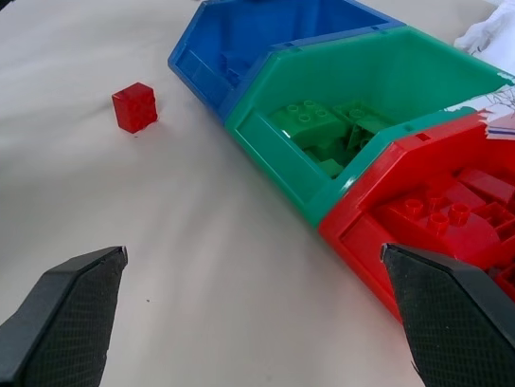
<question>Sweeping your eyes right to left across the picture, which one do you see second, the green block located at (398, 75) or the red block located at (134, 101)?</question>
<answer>the red block</answer>
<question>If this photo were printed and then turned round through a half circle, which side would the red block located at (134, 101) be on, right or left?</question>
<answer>right</answer>
